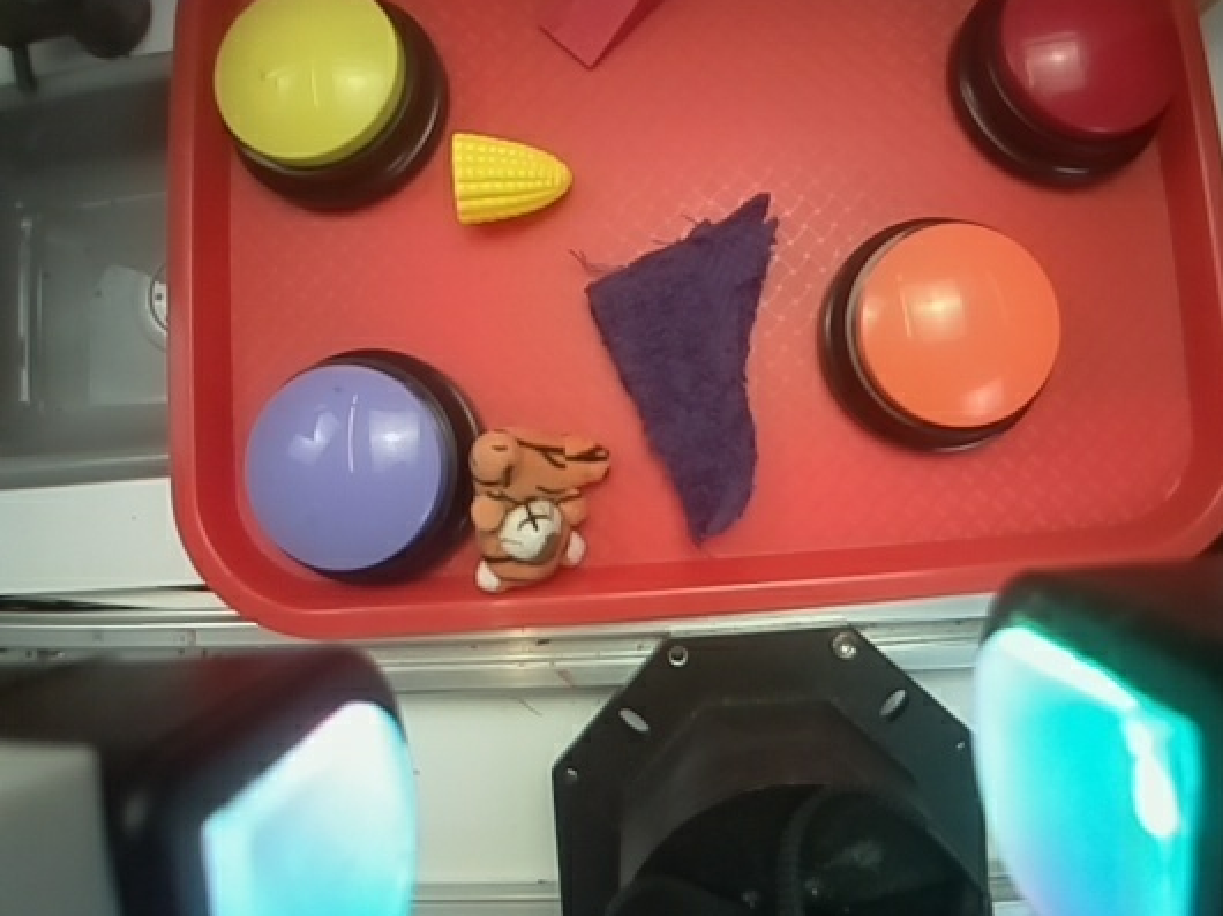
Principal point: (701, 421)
where is the corn relative to the camera? answer as x, y, z in centimeters, using x forward, y right, z up.
=> 26.7, -6.8, 8.6
Taking the camera as the origin, where is the yellow button? Express it as x, y, z in centimeters along x forward, y right, z up.
=> 25.8, -13.2, 12.1
